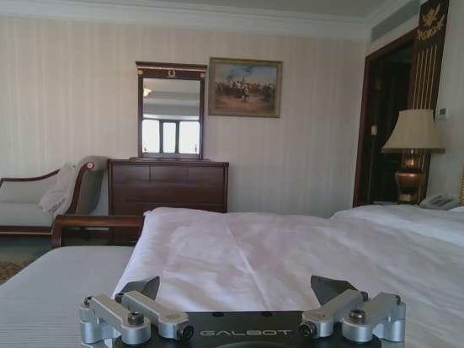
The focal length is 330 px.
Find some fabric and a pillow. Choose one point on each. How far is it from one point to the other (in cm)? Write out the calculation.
Fabric: pixel (217, 261), depth ≈ 89.0 cm
Pillow: pixel (56, 194), depth ≈ 305.8 cm
Offset in the image plane ≈ 151.3 cm
Depth offset = 305.8 - 89.0 = 216.8 cm
Distance = sqrt(offset in the image plane^2 + depth offset^2) = sqrt(151.3^2 + 216.8^2) = 264.4 cm
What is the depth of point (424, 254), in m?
1.01
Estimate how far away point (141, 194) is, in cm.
316.6
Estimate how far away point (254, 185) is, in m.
3.77
